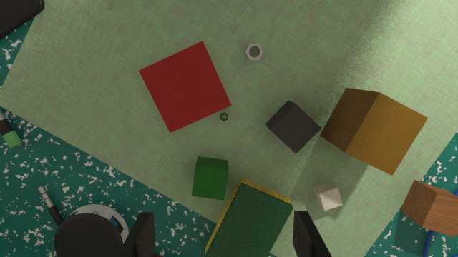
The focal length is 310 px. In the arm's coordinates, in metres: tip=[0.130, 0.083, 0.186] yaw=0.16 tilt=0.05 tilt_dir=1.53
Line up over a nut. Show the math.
Nut: at (222, 114)
Spot straight below the gripper: (222, 125)
Gap right in the picture ≈ 0.000 m
Gap up in the picture ≈ 0.014 m
Picture right, in the arm's axes = (cos(yaw), sin(yaw)) = (cos(0.16), sin(0.16)) = (0.987, 0.159)
Picture up, in the arm's axes = (-sin(yaw), cos(yaw)) = (-0.159, 0.987)
Move = gap right × picture right + gap up × picture up = 0.000 × (0.987, 0.159) + 0.014 × (-0.159, 0.987) = (-0.002, 0.014) m
Goal = tip + move = (0.130, 0.083) + (-0.002, 0.014) = (0.128, 0.097) m
Length of the move = √((-0.002)² + 0.014²) = 0.014 m
Lined up already (within 0.02 m)? 0.014 < 0.02, so yes
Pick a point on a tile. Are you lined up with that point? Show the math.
Tile: at (185, 87)
Spot straight below the gripper: (222, 125)
Gap right in the picture ≈ -0.044 m
Gap up in the picture ≈ 0.048 m
Picture right, in the arm's axes = (cos(yaw), sin(yaw)) = (cos(0.16), sin(0.16)) = (0.987, 0.159)
Picture up, in the arm's axes = (-sin(yaw), cos(yaw)) = (-0.159, 0.987)
Move = gap right × picture right + gap up × picture up = -0.044 × (0.987, 0.159) + 0.048 × (-0.159, 0.987) = (-0.051, 0.040) m
Goal = tip + move = (0.130, 0.083) + (-0.051, 0.040) = (0.079, 0.123) m
Length of the move = √((-0.051)² + 0.040²) = 0.065 m
Lined up (within 0.02 m)? 0.065 ≥ 0.02, so no
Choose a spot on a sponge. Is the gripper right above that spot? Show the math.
Sponge: at (249, 222)
Spot straight below the gripper: (222, 125)
Gap right in the picture ≈ 0.034 m
Gap up in the picture ≈ -0.119 m
Picture right, in the arm's axes = (cos(yaw), sin(yaw)) = (cos(0.16), sin(0.16)) = (0.987, 0.159)
Picture up, in the arm's axes = (-sin(yaw), cos(yaw)) = (-0.159, 0.987)
Move = gap right × picture right + gap up × picture up = 0.034 × (0.987, 0.159) + (-0.119) × (-0.159, 0.987) = (0.052, -0.112) m
Goal = tip + move = (0.130, 0.083) + (0.052, -0.112) = (0.182, -0.029) m
Length of the move = √(0.052² + (-0.112)²) = 0.123 m
Lined up (within 0.02 m)? 0.123 ≥ 0.02, so no
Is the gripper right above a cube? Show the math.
Cube: at (328, 195)
Spot straight below the gripper: (222, 125)
Gap right in the picture ≈ 0.132 m
Gap up in the picture ≈ -0.085 m
Picture right, in the arm's axes = (cos(yaw), sin(yaw)) = (cos(0.16), sin(0.16)) = (0.987, 0.159)
Picture up, in the arm's axes = (-sin(yaw), cos(yaw)) = (-0.159, 0.987)
Move = gap right × picture right + gap up × picture up = 0.132 × (0.987, 0.159) + (-0.085) × (-0.159, 0.987) = (0.144, -0.063) m
Goal = tip + move = (0.130, 0.083) + (0.144, -0.063) = (0.274, 0.020) m
Length of the move = √(0.144² + (-0.063)²) = 0.157 m
Lined up (within 0.02 m)? 0.157 ≥ 0.02, so no
